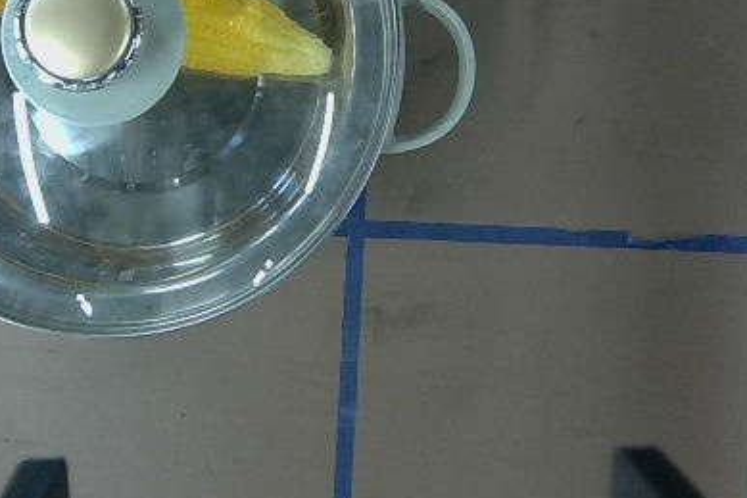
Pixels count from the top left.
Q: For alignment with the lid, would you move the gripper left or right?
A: left
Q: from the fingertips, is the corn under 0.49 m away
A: Yes.
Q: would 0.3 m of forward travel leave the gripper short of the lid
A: No.
